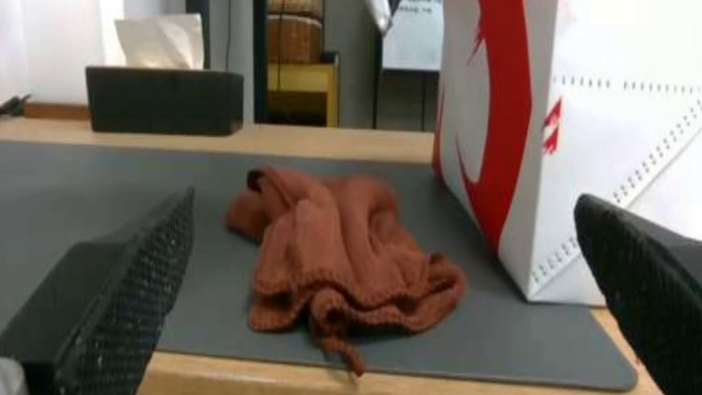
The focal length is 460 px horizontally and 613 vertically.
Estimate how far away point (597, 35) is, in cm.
25.1
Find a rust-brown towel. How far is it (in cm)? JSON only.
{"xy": [338, 265], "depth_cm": 24.8}
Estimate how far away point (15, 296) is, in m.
0.274
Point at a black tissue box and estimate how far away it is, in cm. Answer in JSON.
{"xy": [132, 100], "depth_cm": 76.1}
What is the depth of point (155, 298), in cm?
9.8
